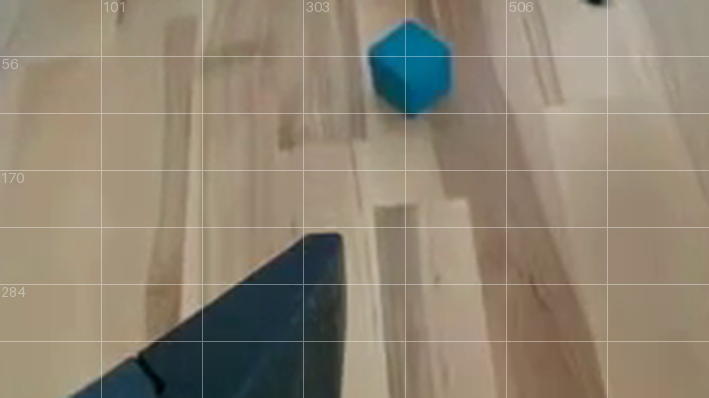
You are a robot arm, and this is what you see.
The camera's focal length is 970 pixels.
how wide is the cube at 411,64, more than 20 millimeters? yes
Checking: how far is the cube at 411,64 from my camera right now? 474 millimeters
